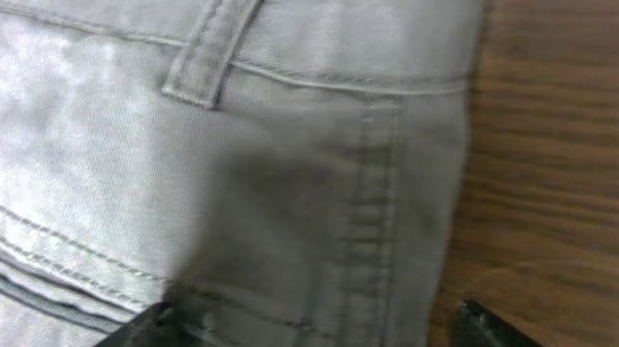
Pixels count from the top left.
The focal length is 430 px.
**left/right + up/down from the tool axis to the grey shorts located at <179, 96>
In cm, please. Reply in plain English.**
I'd say 3.5 cm left and 4.1 cm up.

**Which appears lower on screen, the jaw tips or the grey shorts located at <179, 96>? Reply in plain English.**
The jaw tips are lower in the photo.

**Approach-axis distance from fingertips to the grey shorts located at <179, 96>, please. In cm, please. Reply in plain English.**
Approximately 3.9 cm.

